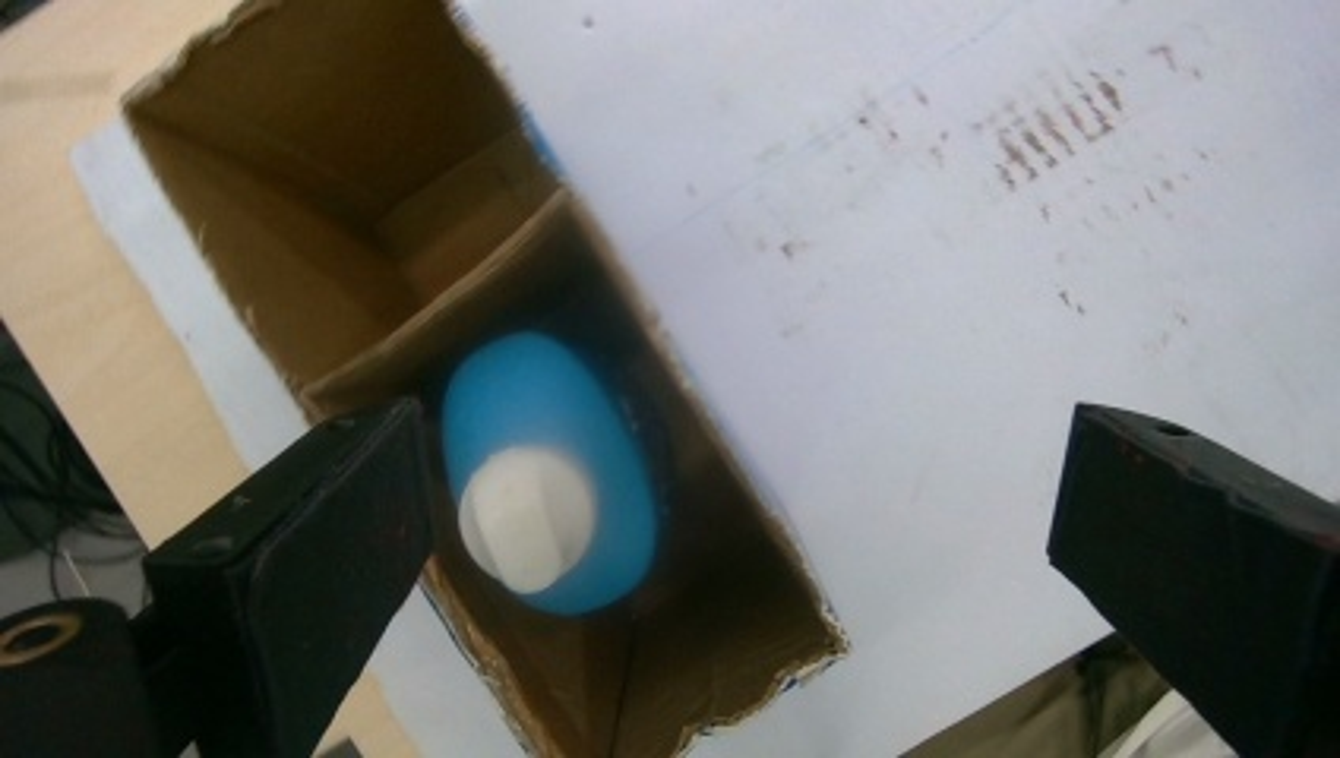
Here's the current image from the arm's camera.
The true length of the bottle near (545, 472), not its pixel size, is 8.1 centimeters.
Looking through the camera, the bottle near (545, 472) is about 15.7 centimeters away.
